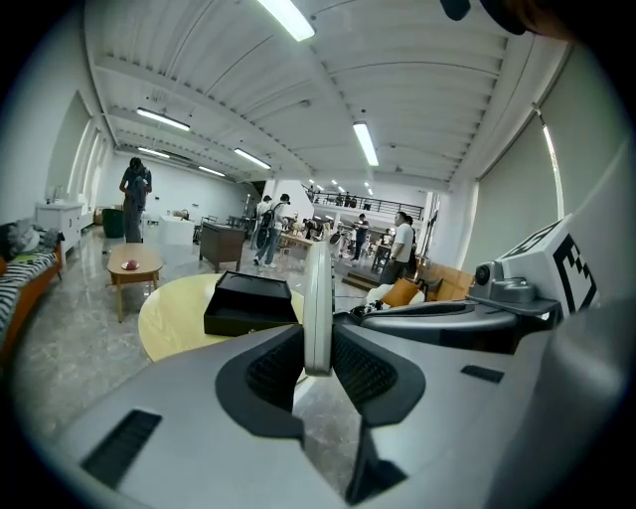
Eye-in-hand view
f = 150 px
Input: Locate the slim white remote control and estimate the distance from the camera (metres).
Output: 316,303, 0.11 m
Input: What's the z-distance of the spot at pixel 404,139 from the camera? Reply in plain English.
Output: From the lens, the spot at pixel 404,139 is about 2.10 m away.
